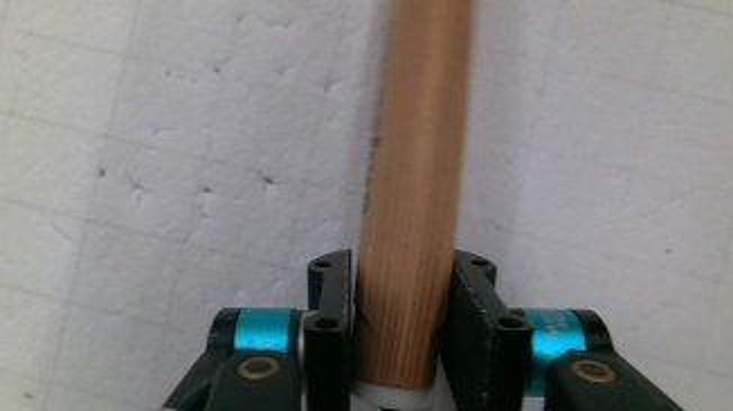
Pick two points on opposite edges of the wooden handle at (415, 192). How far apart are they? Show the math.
Physical span ≈ 1.6 cm
Edges: (370, 188), (458, 196)
Apparent span = √((458 - 370)² + (196 - 188)²) = 88 px
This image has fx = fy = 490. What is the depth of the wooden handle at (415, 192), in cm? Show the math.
Distance = focal length · physical span / apparent span = 490 · 1.6 / 88 = 8.9 cm
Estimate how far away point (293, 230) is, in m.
0.112
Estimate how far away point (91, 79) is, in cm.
11.3
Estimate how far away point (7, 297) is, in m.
0.113
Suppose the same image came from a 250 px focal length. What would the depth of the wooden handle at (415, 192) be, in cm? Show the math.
Distance = focal length · physical span / apparent span = 250 · 1.6 / 88 = 4.5 cm
